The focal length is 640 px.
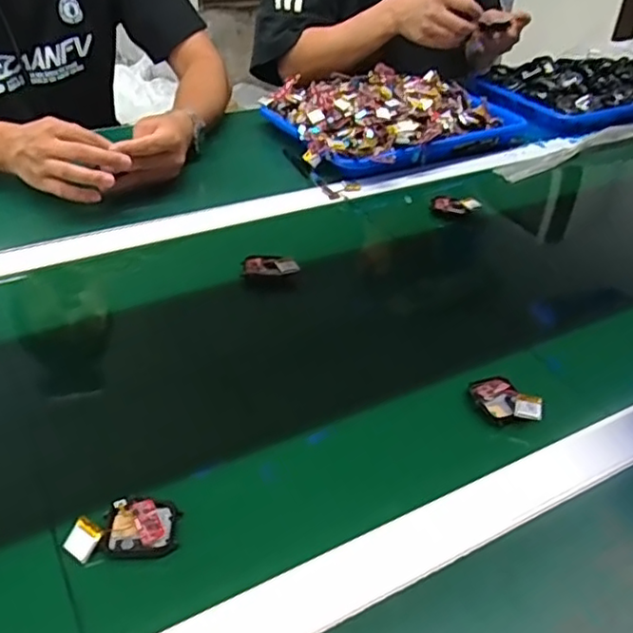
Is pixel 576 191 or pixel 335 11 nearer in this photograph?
pixel 335 11

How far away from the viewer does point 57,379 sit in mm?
1186

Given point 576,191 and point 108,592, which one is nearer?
point 108,592

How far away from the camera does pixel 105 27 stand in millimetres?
964

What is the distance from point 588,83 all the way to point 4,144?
88.2 cm

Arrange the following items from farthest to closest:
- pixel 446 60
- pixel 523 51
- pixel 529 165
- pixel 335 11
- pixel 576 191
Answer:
pixel 523 51 → pixel 576 191 → pixel 446 60 → pixel 335 11 → pixel 529 165

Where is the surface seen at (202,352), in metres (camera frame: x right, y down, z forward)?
(-0.258, 0.081, 1.450)

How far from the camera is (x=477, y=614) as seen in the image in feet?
1.206

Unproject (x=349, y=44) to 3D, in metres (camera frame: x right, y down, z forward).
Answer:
(0.054, -0.447, 1.049)

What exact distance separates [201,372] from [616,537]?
115.2 cm

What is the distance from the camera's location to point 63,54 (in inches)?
37.44

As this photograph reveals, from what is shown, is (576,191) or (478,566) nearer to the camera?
(478,566)

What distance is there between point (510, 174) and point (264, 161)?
0.334 m

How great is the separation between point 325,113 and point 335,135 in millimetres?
40

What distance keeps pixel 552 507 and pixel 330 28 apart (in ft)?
2.881

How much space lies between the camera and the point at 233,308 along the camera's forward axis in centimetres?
140.4

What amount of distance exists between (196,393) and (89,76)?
2.435 feet

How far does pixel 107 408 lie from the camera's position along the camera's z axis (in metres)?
1.369

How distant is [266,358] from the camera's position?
4.801 feet

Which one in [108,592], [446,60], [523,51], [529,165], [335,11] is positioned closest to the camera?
[108,592]

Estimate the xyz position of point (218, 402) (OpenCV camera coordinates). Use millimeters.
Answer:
(-231, 202, 1501)

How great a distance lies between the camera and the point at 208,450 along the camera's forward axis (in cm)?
150.9

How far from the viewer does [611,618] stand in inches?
14.91
